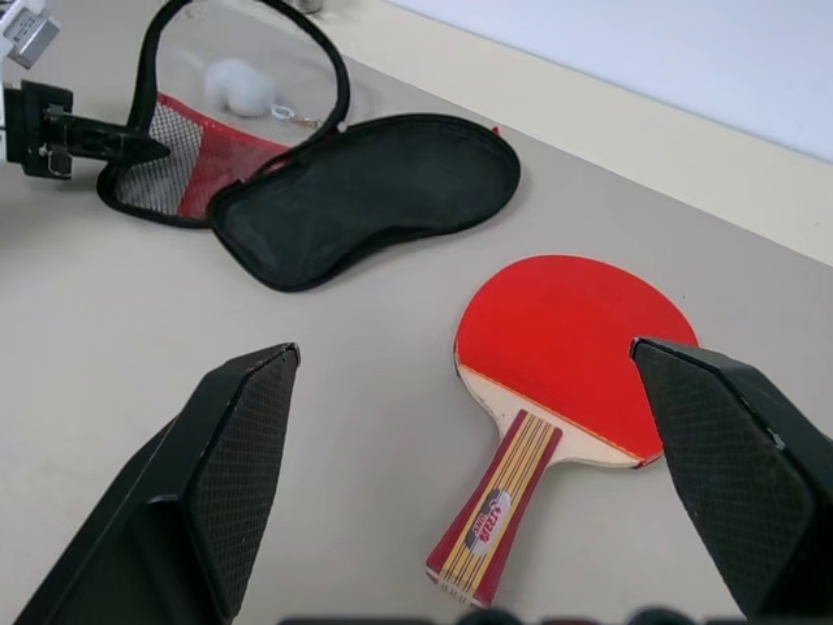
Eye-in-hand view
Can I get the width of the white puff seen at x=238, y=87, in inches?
Approximately 2.5 inches.
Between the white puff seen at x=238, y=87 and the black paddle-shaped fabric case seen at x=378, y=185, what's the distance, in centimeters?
Close to 17.3 centimeters.
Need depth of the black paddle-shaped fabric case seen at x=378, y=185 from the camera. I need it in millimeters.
The depth is 417 millimeters.
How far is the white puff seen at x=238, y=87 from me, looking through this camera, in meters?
Close to 0.466 meters.
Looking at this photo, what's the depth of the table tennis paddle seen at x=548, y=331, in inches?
Looks like 13.0 inches.
